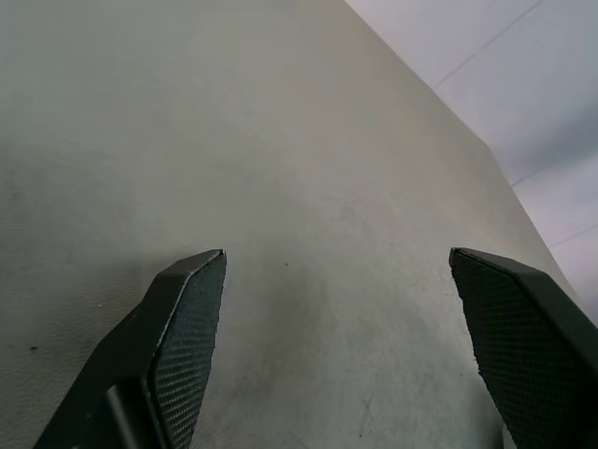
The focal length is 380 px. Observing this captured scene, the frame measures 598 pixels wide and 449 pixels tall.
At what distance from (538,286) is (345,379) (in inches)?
3.63

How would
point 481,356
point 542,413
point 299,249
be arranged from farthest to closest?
1. point 299,249
2. point 481,356
3. point 542,413

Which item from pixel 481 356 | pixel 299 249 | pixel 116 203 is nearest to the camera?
pixel 481 356

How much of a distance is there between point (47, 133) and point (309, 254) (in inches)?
4.18

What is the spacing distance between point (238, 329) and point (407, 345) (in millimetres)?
102

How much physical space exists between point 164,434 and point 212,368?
4.6cm

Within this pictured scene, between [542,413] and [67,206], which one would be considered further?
[67,206]

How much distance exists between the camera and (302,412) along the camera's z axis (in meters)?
0.122

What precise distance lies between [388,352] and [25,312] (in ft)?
0.461

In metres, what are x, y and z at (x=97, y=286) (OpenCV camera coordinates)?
(-0.051, 0.016, 0.096)

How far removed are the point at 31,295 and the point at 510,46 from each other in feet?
2.570

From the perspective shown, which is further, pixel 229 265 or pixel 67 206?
pixel 229 265

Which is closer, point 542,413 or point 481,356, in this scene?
point 542,413

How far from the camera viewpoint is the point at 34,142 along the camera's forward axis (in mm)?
106

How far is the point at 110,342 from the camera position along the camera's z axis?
0.199ft

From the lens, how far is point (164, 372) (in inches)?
2.37

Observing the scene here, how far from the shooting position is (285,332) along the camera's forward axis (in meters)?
0.135

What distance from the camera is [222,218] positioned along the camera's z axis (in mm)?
140

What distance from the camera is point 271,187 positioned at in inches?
6.89

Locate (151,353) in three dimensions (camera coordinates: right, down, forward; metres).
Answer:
(-0.023, 0.020, 0.058)

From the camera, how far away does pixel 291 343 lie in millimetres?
134

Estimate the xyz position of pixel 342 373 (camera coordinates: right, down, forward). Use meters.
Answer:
(0.017, 0.057, 0.145)

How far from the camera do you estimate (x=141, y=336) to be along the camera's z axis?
6.1 cm
